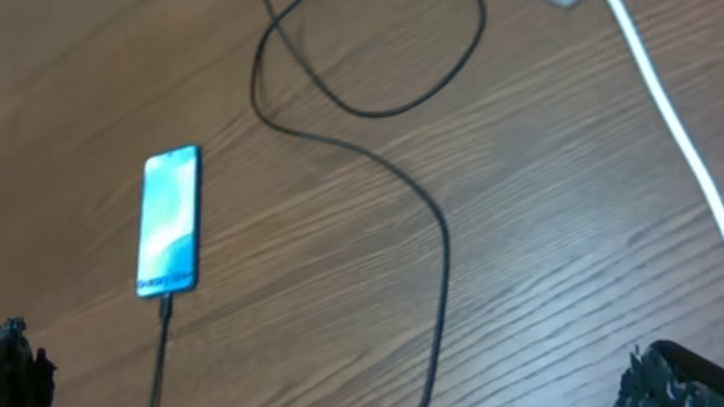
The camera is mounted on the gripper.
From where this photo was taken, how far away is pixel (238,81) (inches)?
I'd estimate 25.9 in.
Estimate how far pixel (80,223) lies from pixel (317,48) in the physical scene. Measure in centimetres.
Around 34.8 cm, point to point.
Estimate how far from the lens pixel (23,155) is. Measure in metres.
Maybe 0.784 m.
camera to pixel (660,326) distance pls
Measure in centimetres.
Roughly 42.4 cm.
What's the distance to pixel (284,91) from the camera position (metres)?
Somewhere near 0.625 m.
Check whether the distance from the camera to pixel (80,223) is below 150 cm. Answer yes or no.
Yes.
